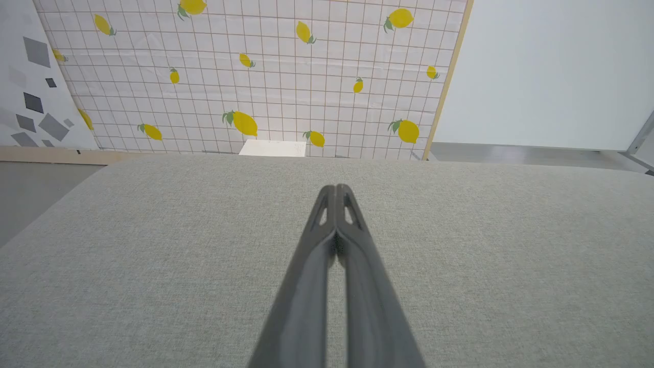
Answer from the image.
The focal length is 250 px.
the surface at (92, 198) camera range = 317 mm
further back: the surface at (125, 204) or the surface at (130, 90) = the surface at (130, 90)
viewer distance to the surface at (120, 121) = 884 mm
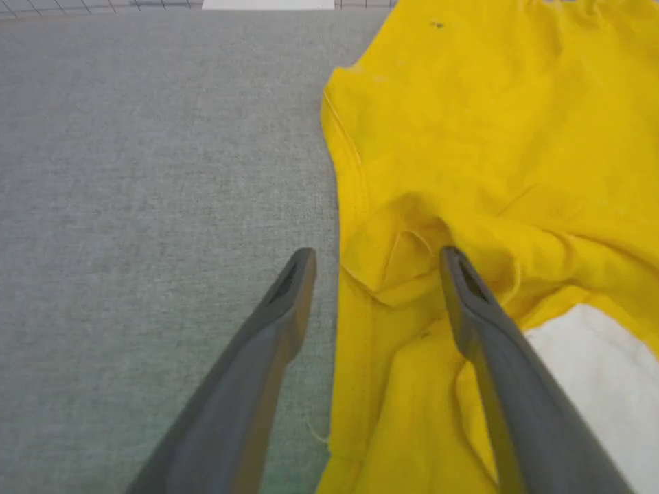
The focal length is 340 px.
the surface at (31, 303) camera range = 130 mm
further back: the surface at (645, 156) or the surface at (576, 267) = the surface at (645, 156)
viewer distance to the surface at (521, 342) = 69 mm
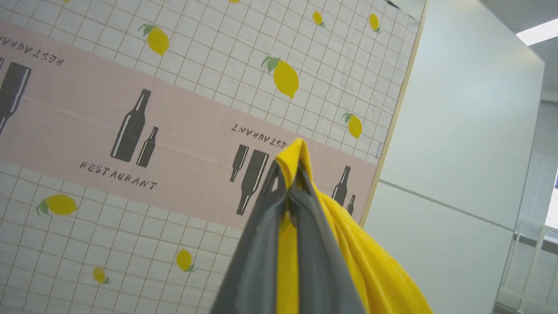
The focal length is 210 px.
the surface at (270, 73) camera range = 604 mm
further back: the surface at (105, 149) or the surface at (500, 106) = the surface at (500, 106)
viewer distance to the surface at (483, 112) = 1026 mm
